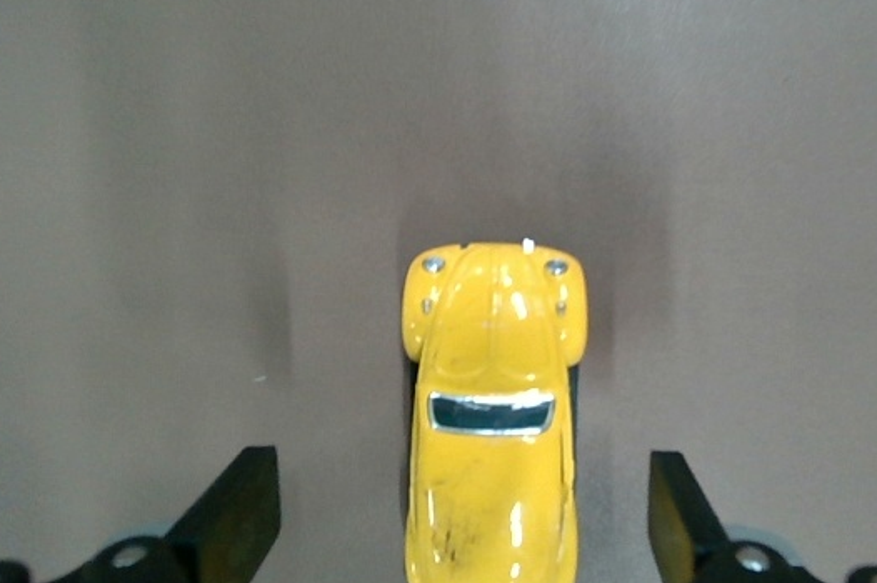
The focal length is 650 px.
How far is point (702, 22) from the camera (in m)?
0.176
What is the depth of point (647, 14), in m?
0.175
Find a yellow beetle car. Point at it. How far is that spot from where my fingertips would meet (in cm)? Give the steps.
Where the fingertips would meet: at (470, 465), depth ≈ 16.4 cm
Yellow beetle car: at (492, 310), depth ≈ 15.2 cm
Forward = object depth − fingertip depth = 15.2 − 16.4 = -1.2 cm
Right of the fingertips ≈ 0.6 cm
Down from the fingertips ≈ -4.1 cm
Straight-line distance = √(forward² + right² + down²) = √((-1.2)² + 0.6² + (-4.1)²) = 4.3 cm
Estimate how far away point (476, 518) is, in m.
0.149
